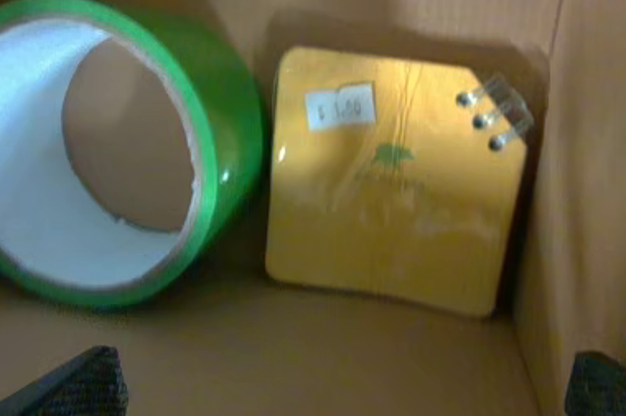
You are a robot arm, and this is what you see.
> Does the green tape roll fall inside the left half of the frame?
Yes
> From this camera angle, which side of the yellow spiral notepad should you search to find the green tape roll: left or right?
Left
